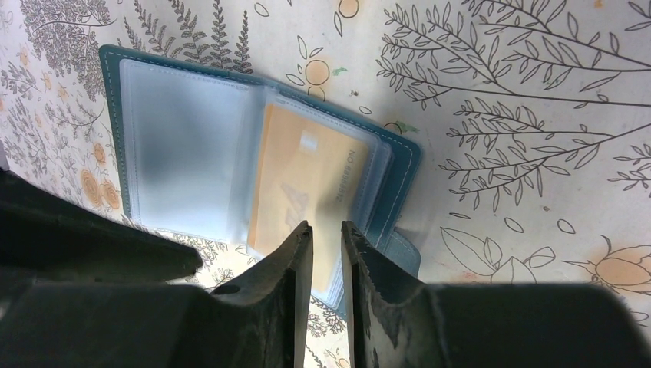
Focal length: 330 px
### Would the hand remain short of the tan-gold credit card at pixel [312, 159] following a 1 centimeter forward move along its axis? Return a boolean.
True

### Tell me if the tool tip is pointed at the tan-gold credit card with no more than 1 centimeter of miss. Return a boolean.
False

